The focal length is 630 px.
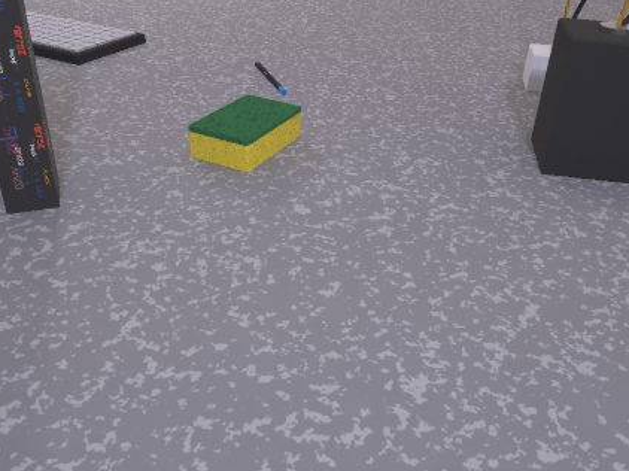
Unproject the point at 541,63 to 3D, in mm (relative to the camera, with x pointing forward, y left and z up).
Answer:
(753, -277, 210)

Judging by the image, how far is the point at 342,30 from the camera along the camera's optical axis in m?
1.001

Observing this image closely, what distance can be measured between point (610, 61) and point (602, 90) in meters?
0.024

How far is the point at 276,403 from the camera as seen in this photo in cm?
33.5

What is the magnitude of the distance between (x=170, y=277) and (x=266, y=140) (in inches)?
7.59

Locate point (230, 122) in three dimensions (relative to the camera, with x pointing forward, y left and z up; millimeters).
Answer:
(573, 77, 104)

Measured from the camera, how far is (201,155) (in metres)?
0.574

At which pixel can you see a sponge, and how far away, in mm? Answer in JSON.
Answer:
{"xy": [245, 133], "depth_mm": 554}

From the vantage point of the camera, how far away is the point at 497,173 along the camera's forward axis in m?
0.577

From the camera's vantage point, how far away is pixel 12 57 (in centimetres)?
43.0

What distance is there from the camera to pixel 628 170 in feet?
1.840

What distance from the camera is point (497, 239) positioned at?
48.1cm

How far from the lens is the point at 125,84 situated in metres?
0.749

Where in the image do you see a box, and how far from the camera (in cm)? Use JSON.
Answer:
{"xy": [5, 76], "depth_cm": 43.5}
